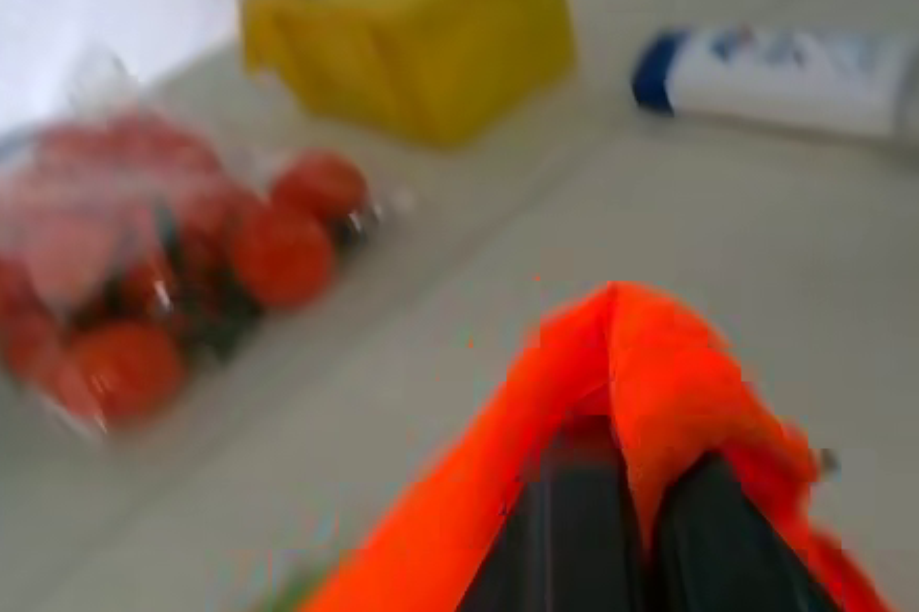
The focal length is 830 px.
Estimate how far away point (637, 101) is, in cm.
38.5
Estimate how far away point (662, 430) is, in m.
0.07
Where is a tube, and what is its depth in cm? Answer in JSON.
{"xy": [792, 78], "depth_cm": 33.1}
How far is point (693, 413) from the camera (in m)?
0.07
